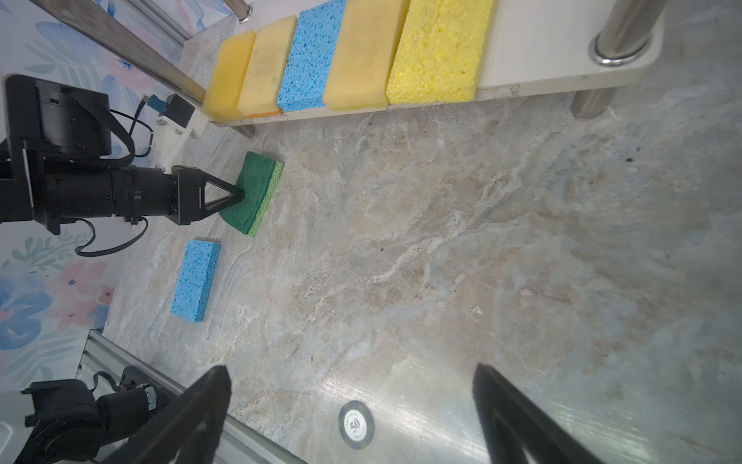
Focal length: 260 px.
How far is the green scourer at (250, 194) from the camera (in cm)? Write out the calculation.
Actual size ≈ 11.7 cm
Endpoints: (235, 228), (268, 156)
Size in the image = √((268 − 235)² + (228 − 156)²) = 79 px
Distance = focal length × actual size / size in the image = 260 × 11.7 / 79 = 38.5 cm
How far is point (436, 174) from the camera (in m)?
0.286
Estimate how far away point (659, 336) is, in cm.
18.3
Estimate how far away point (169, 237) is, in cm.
51.8
